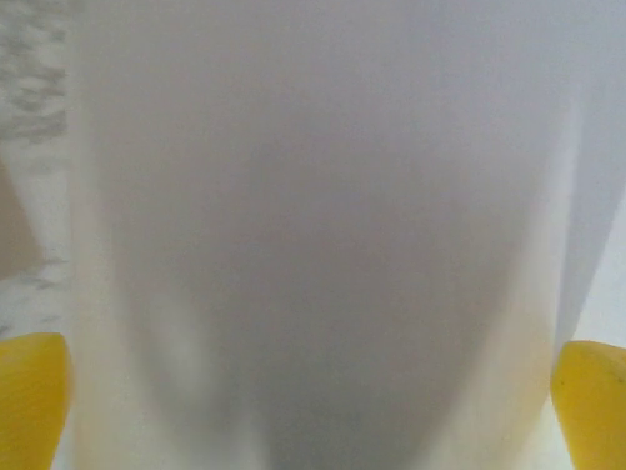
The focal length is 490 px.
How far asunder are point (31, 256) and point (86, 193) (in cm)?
6.0

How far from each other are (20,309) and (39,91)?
170mm

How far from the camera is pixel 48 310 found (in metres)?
0.345

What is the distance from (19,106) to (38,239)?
103mm

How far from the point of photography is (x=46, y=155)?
0.368m

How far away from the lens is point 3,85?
354mm

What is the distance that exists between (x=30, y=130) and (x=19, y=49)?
0.068 m

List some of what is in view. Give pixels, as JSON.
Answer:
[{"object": "sheet", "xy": [335, 163]}]

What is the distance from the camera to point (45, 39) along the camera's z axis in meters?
0.389

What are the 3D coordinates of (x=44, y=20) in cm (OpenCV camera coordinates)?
(-22.3, -17.8, 39.2)

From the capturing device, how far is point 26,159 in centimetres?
35.6

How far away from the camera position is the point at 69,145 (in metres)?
0.385

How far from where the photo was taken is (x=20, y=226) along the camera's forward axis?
0.342 meters

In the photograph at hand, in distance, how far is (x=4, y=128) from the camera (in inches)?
13.69

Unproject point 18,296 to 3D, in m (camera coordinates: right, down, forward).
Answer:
(-0.201, 0.042, 0.331)
